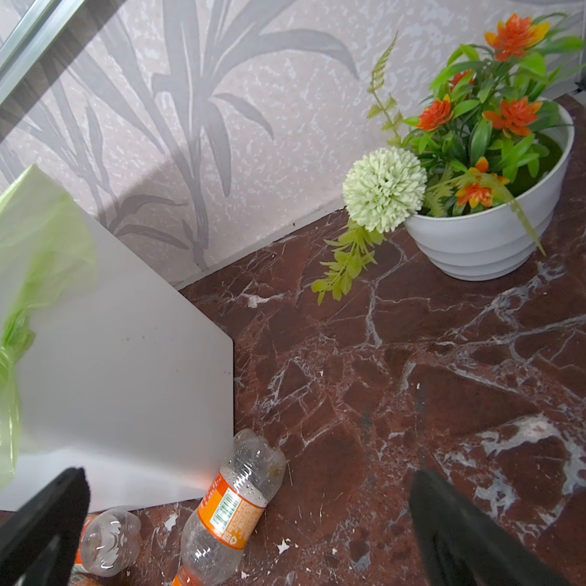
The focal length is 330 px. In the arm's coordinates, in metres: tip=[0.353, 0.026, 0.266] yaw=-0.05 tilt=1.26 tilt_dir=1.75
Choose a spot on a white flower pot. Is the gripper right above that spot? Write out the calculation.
White flower pot: at (479, 245)
Where the gripper would land: (430, 557)
Gap right in the image ≈ 0.120 m
Gap up in the image ≈ 0.186 m
Image right, in the arm's axes = (cos(yaw), sin(yaw)) = (cos(-0.05), sin(-0.05)) = (0.999, -0.050)
Image up, in the arm's axes = (-sin(yaw), cos(yaw)) = (0.050, 0.999)
Move = gap right × image right + gap up × image up = 0.120 × (0.999, -0.050) + 0.186 × (0.050, 0.999) = (0.129, 0.180) m
New position = tip + move = (0.353, 0.026) + (0.129, 0.180) = (0.482, 0.206) m
Distance to move = √(0.129² + 0.180²) = 0.221 m
Lined up (within 0.02 m)? 0.221 ≥ 0.02, so no
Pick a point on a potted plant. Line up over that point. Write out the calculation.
Potted plant: at (466, 176)
Where the gripper would land: (430, 557)
Gap right in the image ≈ 0.121 m
Gap up in the image ≈ 0.190 m
Image right, in the arm's axes = (cos(yaw), sin(yaw)) = (cos(-0.05), sin(-0.05)) = (0.999, -0.050)
Image up, in the arm's axes = (-sin(yaw), cos(yaw)) = (0.050, 0.999)
Move = gap right × image right + gap up × image up = 0.121 × (0.999, -0.050) + 0.190 × (0.050, 0.999) = (0.130, 0.184) m
New position = tip + move = (0.353, 0.026) + (0.130, 0.184) = (0.483, 0.210) m
Distance to move = √(0.130² + 0.184²) = 0.225 m
Lined up to begin with (within 0.02 m)? 0.225 ≥ 0.02, so no
